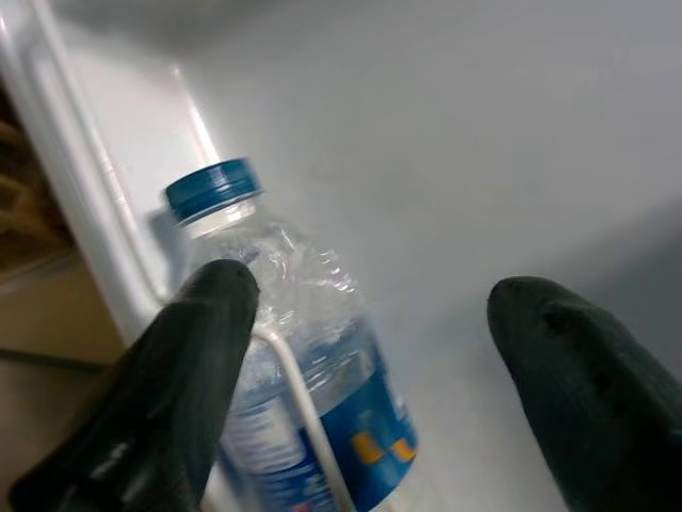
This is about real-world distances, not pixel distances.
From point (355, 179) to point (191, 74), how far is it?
0.097m

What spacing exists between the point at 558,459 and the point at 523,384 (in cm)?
1.5

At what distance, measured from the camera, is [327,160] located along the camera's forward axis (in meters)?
0.190

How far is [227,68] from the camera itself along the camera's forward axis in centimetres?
20.2

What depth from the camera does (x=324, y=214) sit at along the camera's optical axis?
0.633ft

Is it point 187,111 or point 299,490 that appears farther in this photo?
point 187,111

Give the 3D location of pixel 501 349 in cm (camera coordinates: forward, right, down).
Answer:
(9.5, 3.5, 2.2)

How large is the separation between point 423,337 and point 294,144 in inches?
4.00

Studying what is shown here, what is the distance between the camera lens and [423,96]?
0.565 feet

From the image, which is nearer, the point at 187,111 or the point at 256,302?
the point at 256,302

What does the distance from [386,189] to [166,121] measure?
0.101 m

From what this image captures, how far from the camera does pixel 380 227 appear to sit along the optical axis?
0.185 meters

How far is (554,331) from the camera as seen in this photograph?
0.247 ft

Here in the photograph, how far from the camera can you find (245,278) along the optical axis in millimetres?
100

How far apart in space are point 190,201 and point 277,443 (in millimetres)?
81

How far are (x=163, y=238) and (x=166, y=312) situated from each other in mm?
92

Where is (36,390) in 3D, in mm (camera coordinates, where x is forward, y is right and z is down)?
(866, -612, 279)

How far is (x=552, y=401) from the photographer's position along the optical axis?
75mm

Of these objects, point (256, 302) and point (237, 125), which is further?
point (237, 125)

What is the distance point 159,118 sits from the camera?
0.615 feet

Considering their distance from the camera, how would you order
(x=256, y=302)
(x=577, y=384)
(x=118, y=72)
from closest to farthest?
(x=577, y=384) < (x=256, y=302) < (x=118, y=72)

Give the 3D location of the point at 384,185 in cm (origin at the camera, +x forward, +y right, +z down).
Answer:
(18.3, 1.8, -2.8)

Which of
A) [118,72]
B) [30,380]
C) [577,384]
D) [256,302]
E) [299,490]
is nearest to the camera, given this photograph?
[577,384]
